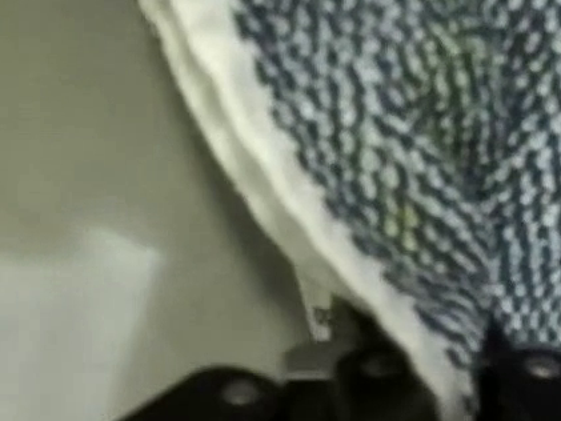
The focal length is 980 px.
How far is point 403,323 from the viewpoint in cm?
14.2

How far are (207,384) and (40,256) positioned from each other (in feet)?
0.183

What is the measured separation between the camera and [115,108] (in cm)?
15.8

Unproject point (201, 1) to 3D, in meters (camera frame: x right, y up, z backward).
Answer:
(-0.012, 0.031, -0.144)

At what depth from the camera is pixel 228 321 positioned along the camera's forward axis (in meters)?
0.183

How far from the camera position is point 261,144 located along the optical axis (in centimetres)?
14.6

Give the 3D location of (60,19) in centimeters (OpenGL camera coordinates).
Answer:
(-3.4, 2.9, -14.9)

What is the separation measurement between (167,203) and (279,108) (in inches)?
1.28

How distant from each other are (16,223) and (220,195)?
0.035m

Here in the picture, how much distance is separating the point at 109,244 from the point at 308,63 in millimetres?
48

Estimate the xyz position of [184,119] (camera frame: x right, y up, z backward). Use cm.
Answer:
(-1.6, 1.5, -16.2)

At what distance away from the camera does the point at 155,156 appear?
0.163 metres

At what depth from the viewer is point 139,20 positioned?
15.3 cm

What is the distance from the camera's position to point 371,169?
14.6 centimetres

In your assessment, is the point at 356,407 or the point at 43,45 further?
the point at 43,45

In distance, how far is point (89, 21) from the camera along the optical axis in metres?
0.151

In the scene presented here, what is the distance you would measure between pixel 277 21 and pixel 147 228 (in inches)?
1.76

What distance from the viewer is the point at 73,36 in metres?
0.151
